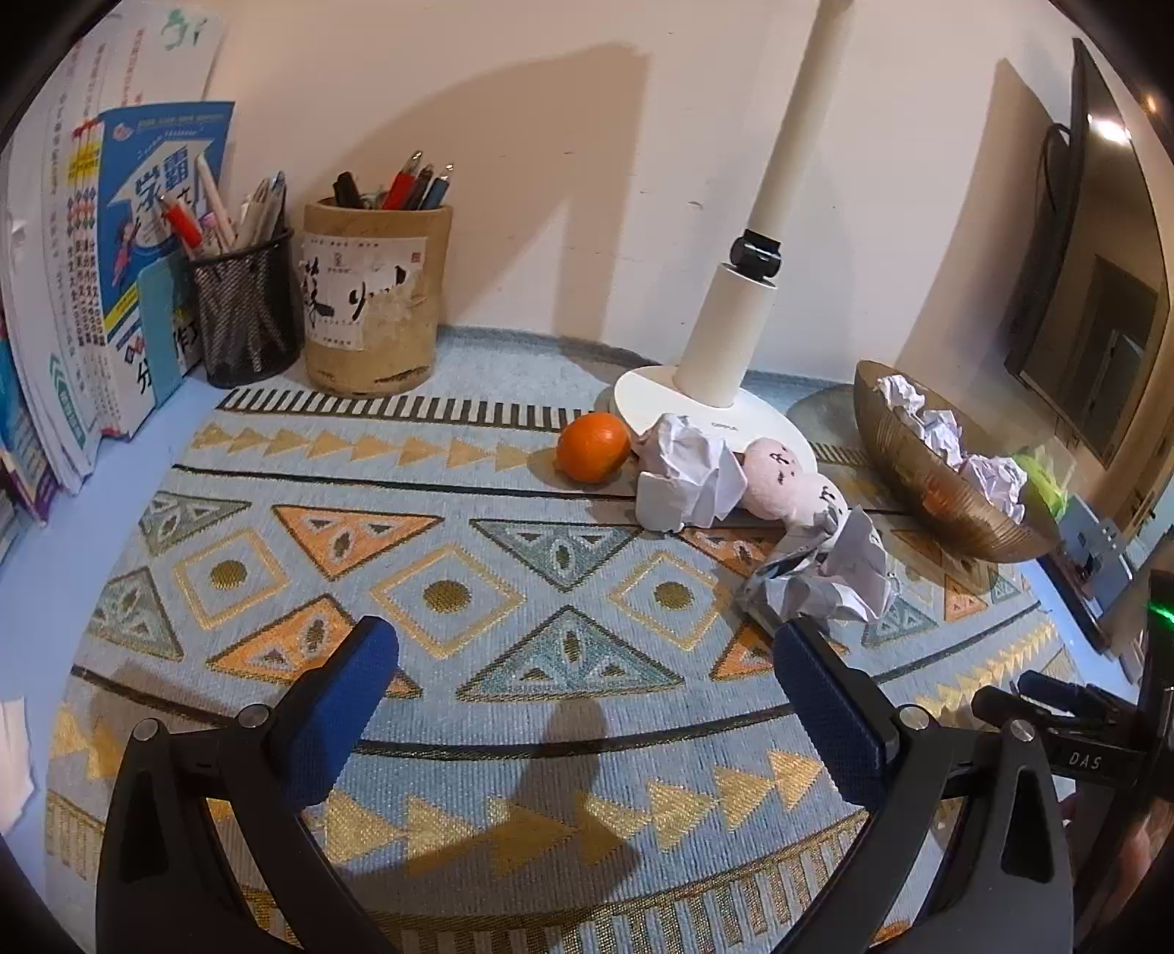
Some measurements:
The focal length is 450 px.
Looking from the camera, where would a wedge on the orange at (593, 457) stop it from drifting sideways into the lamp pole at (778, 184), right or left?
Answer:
Right.
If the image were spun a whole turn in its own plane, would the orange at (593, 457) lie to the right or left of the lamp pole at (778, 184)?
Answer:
Left.
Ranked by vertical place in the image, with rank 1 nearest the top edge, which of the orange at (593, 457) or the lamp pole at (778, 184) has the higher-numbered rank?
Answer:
The orange.
